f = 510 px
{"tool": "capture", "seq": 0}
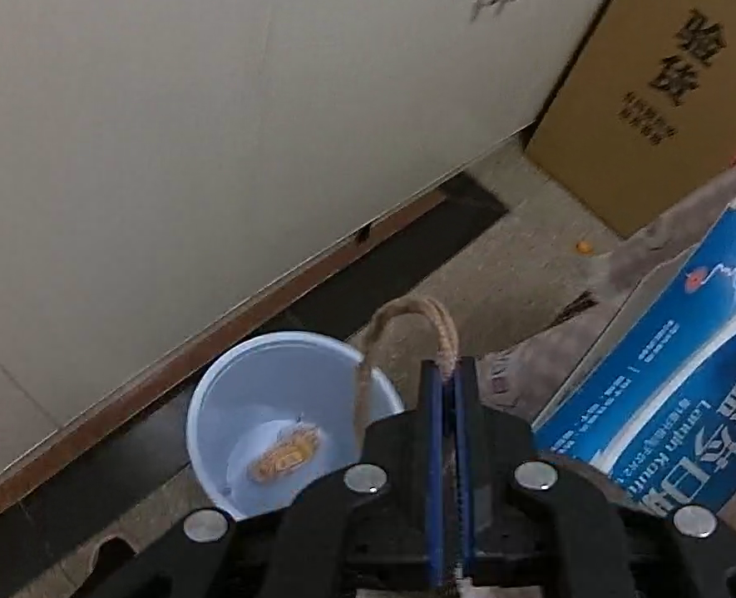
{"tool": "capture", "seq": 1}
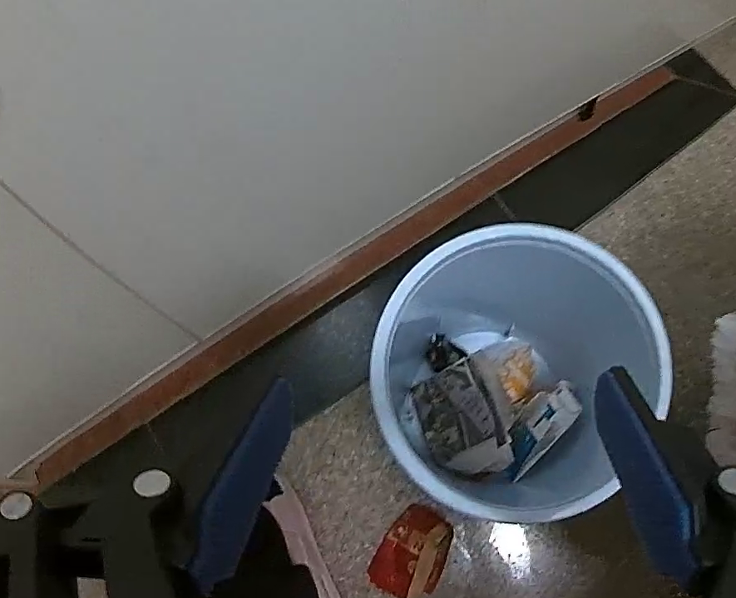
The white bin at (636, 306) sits 39.4 cm from the camera.
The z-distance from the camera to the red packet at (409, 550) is 54.3 cm.
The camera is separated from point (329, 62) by 34.0 cm.
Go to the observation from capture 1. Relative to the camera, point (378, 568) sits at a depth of 56.5 cm.
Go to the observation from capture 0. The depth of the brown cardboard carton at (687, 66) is 85.5 cm.
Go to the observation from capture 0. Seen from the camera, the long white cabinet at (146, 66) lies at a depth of 35.5 cm.
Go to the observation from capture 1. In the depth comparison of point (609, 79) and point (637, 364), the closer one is point (637, 364).
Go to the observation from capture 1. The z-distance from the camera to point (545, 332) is 55.9 cm.
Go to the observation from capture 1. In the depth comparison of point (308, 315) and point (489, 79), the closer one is point (489, 79).
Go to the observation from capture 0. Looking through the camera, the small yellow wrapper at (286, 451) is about 74.9 cm away.
